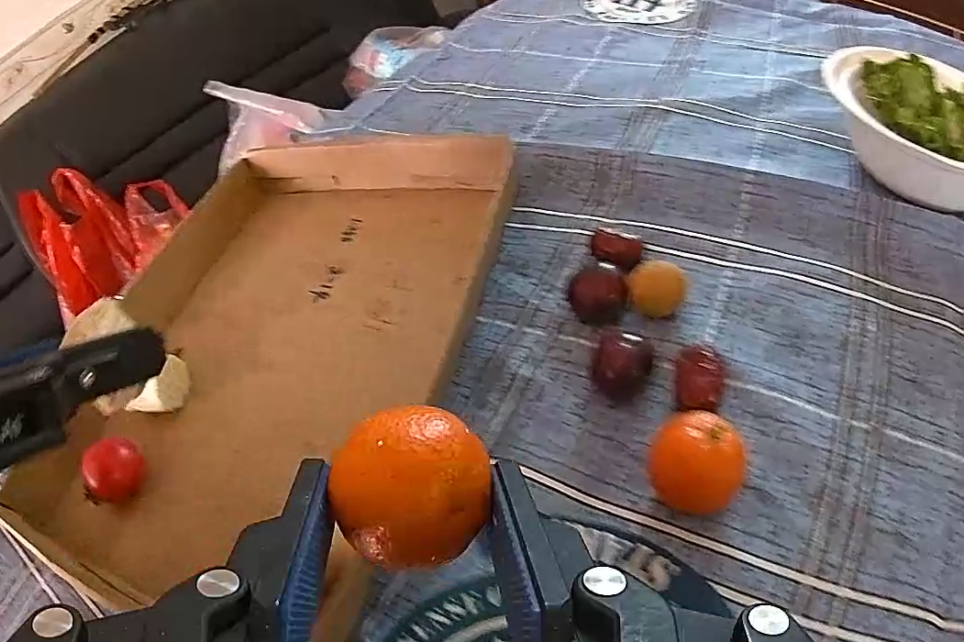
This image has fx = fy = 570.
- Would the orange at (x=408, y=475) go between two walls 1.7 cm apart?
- No.
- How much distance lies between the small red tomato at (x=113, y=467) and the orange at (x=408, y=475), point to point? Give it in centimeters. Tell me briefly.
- Straight line: 20.0 cm.
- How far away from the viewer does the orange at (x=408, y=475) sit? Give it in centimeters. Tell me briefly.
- It's 10.3 cm away.
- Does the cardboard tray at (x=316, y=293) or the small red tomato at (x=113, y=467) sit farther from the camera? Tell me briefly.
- The cardboard tray, I'd say.
